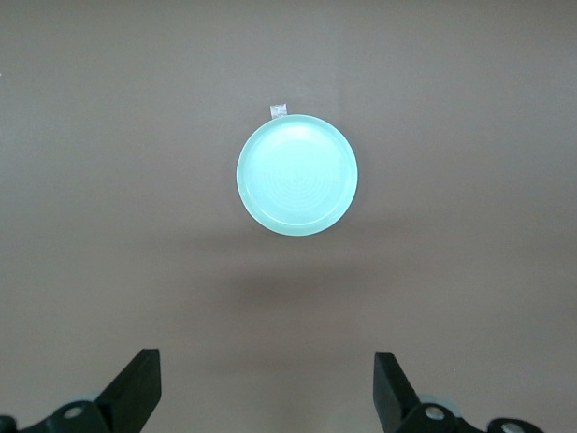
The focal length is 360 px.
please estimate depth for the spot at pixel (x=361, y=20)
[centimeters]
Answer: Approximately 53.0 cm
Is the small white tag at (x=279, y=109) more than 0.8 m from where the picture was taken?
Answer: Nope
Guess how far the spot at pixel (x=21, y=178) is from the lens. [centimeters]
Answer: Approximately 57.1 cm
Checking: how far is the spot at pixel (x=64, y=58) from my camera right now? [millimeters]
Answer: Approximately 541 mm
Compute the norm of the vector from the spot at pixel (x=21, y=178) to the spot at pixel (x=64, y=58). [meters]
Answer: Approximately 0.198 m
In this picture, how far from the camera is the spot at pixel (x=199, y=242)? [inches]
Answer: Approximately 23.2 in
